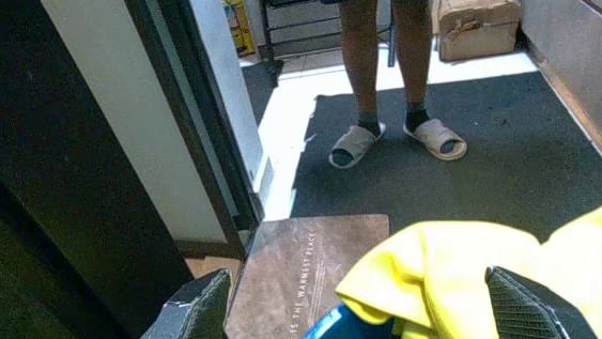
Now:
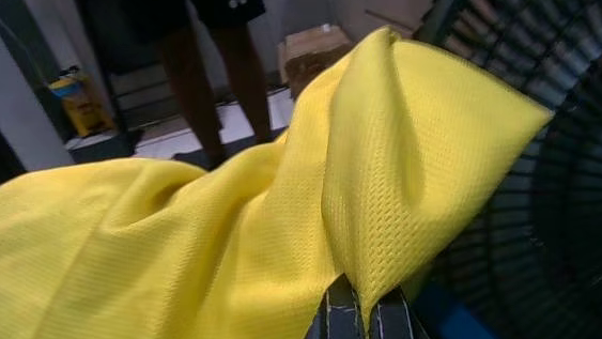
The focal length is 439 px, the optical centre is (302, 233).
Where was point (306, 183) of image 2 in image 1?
out of view
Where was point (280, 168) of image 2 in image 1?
out of view
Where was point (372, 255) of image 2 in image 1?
out of view
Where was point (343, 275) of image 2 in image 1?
out of view
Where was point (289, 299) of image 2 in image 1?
out of view
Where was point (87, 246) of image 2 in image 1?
hidden
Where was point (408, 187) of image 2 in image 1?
out of view
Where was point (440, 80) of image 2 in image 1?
out of view
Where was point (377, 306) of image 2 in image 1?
on the gripper
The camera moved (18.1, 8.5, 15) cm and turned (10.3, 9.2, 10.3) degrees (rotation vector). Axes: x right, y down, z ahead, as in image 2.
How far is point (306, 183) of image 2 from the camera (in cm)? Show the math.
In image 1: out of view, so can't triangulate
Estimated depth ≈ 13.1 cm
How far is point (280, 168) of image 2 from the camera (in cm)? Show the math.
In image 1: out of view, so can't triangulate
Estimated depth ≈ 14.3 cm
